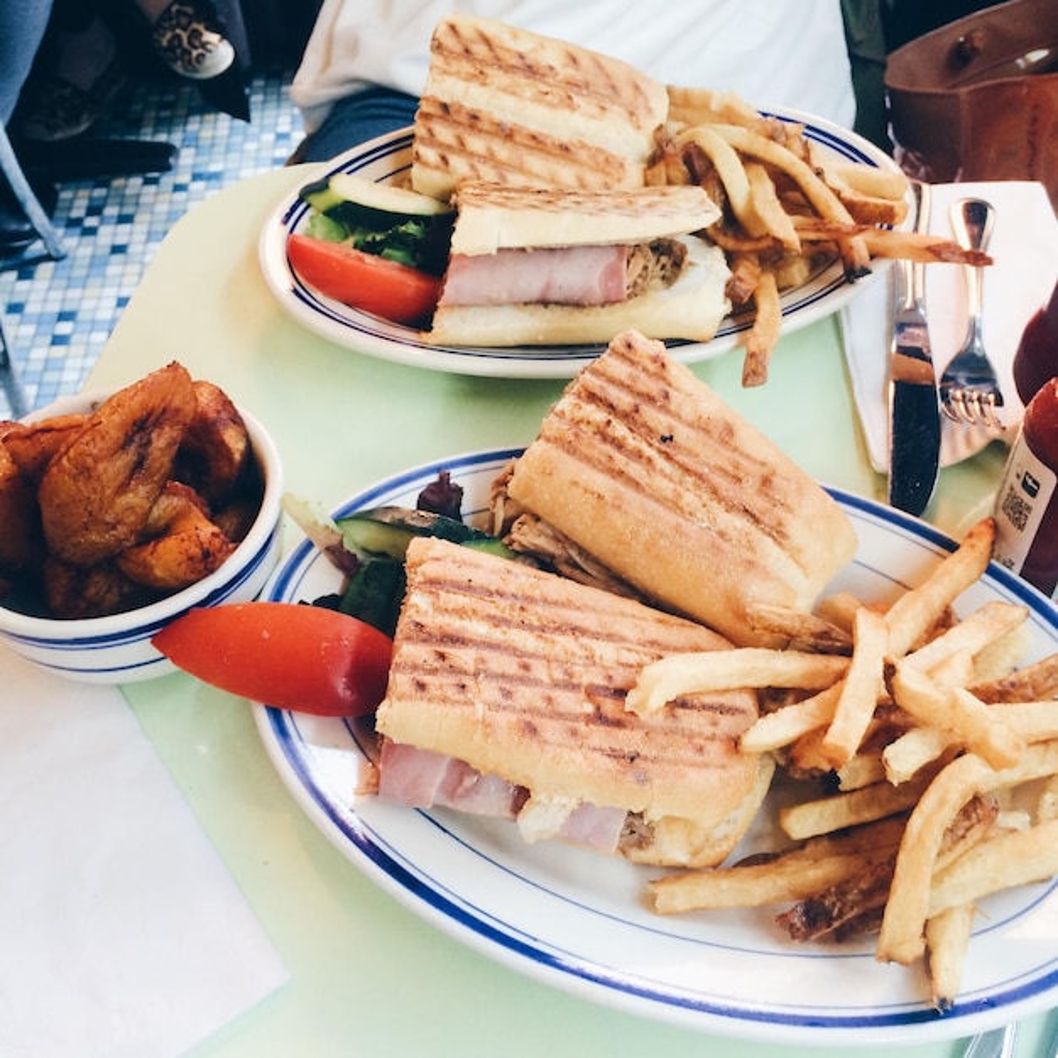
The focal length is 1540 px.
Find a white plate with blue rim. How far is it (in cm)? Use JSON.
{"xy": [528, 359], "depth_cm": 67.2}
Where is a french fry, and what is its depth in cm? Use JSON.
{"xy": [778, 871], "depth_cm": 50.2}
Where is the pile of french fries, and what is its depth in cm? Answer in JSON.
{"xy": [783, 207], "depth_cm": 73.4}
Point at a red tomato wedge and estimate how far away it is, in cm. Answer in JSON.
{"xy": [283, 656], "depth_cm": 52.8}
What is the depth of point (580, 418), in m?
0.588
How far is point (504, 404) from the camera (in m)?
0.690
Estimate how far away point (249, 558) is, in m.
0.546
